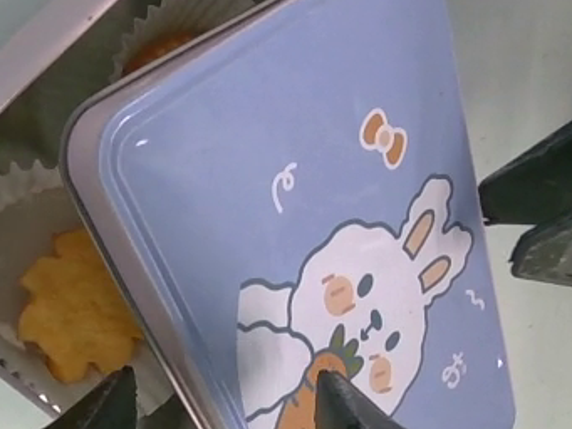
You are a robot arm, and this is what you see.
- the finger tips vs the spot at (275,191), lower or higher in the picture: lower
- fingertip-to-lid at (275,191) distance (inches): 1.8
